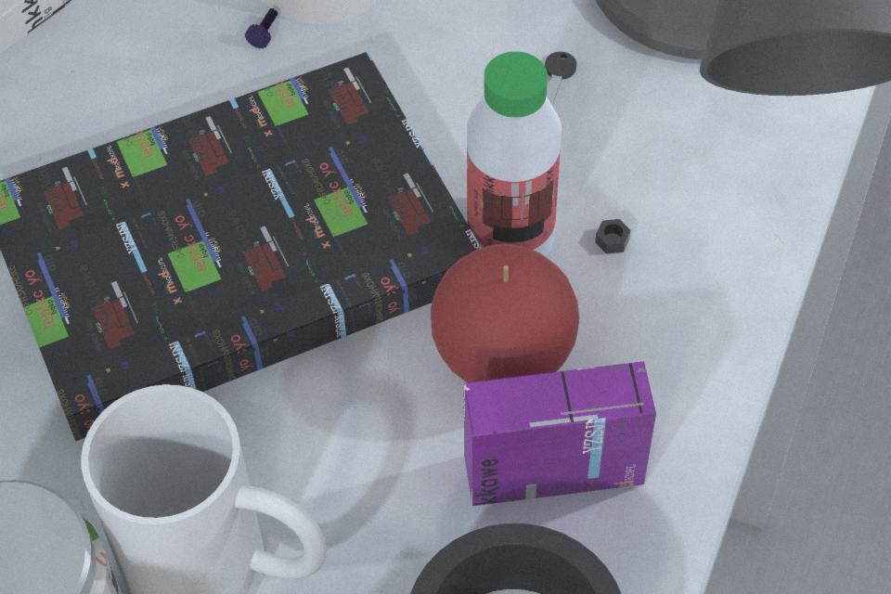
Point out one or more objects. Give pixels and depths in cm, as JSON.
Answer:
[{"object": "key", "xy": [559, 71], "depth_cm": 100.3}, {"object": "bolt", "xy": [261, 31], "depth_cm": 100.9}]

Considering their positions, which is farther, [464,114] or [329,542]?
[464,114]

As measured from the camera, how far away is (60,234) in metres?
0.92

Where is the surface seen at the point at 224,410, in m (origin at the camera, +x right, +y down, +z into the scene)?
(-0.095, 0.049, 0.760)

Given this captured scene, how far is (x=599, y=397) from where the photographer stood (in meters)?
0.81

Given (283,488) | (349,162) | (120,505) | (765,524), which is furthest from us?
(765,524)

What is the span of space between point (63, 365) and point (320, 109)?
202 mm

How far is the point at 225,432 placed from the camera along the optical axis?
2.533ft

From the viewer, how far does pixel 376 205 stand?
0.93m

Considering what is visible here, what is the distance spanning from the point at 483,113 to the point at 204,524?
244 millimetres

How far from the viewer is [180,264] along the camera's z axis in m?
0.91

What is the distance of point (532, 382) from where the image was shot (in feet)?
2.66

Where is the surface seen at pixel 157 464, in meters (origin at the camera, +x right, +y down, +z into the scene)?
(-0.132, 0.077, 0.815)

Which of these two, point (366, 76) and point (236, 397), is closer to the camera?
point (236, 397)

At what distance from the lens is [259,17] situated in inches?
40.68

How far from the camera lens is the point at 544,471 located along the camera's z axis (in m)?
0.83

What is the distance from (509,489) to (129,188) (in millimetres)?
263

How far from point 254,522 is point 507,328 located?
5.88 inches
